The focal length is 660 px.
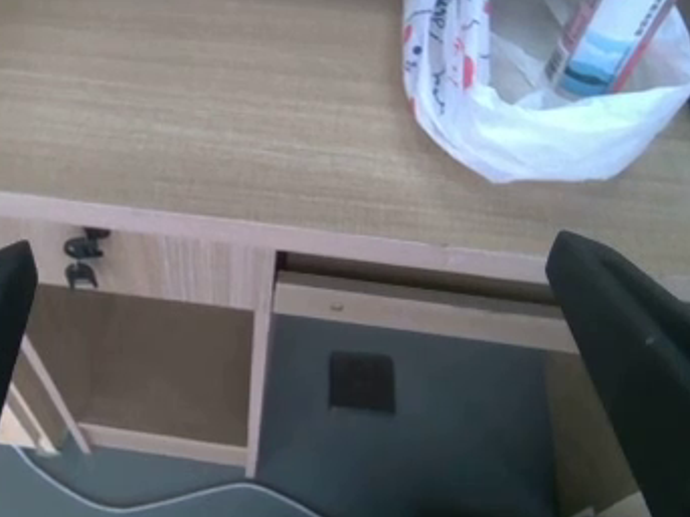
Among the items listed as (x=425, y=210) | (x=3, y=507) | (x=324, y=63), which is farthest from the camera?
(x=3, y=507)

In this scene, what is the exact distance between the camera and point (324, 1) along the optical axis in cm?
63.4

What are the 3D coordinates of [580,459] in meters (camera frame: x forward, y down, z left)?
(1.079, 0.308, -0.350)

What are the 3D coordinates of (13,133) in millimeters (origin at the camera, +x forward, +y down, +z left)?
(480, -96, 254)

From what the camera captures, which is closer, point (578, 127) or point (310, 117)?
point (578, 127)

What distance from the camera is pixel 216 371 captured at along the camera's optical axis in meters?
1.019

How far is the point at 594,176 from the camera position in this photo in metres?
0.515

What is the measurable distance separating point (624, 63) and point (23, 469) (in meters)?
0.999

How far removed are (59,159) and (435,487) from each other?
0.855 m

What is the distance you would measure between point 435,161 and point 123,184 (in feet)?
0.771

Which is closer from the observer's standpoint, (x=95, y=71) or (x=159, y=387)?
(x=95, y=71)

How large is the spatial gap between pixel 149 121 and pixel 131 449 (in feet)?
2.359

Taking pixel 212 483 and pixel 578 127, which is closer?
pixel 578 127

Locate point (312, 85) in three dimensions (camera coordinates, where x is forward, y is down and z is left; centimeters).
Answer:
(56.1, -14.2, 2.9)

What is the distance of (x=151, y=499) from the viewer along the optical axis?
1021 millimetres

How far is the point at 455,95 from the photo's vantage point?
19.28 inches

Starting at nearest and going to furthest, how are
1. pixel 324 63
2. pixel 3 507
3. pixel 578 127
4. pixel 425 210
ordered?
pixel 578 127
pixel 425 210
pixel 324 63
pixel 3 507

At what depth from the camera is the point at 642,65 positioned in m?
0.518

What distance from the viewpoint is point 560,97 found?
0.501 meters

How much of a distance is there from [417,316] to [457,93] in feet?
0.651

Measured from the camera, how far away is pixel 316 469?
42.99 inches

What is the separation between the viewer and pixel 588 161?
0.484 m

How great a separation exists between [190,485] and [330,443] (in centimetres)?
24.5
